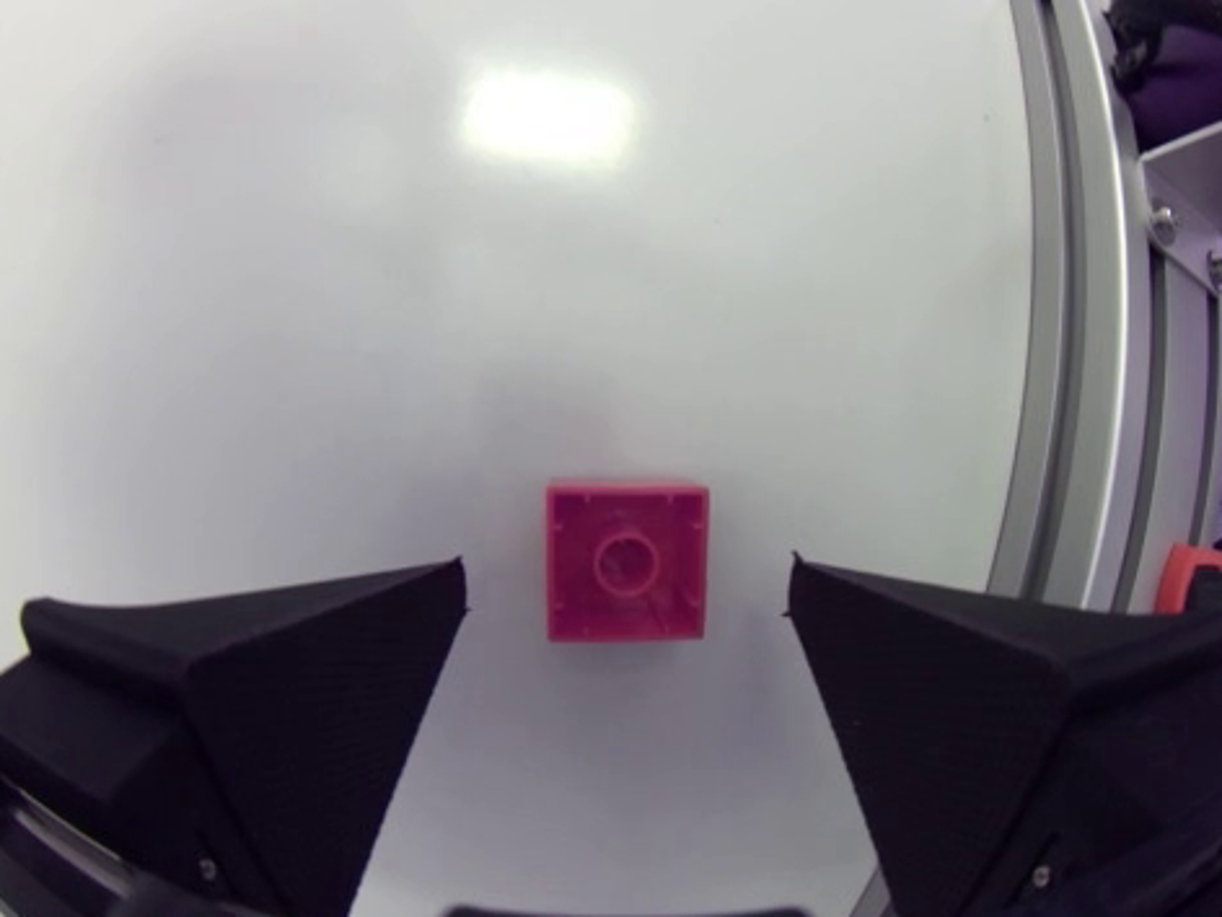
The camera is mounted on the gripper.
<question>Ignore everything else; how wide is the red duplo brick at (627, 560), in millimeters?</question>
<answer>Best guess: 32 mm.</answer>
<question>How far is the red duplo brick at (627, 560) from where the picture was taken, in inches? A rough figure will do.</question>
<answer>Maybe 5 in.</answer>
